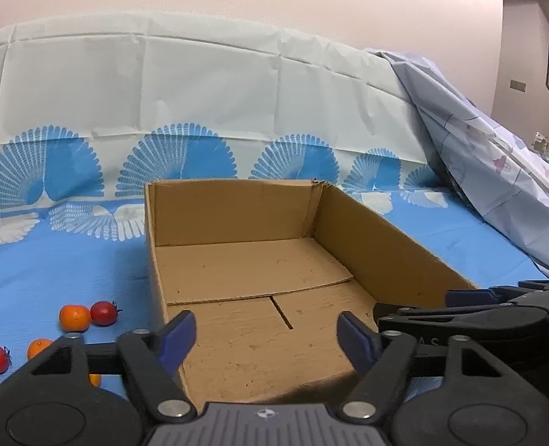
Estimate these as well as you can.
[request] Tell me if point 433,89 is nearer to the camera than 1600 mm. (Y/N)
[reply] Y
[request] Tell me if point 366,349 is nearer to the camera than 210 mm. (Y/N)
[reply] Y
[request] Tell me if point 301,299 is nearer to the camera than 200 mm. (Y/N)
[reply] N
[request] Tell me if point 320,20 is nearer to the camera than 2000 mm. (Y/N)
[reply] Y
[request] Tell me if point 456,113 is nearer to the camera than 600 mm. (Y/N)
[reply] N
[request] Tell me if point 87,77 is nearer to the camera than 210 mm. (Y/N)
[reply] N
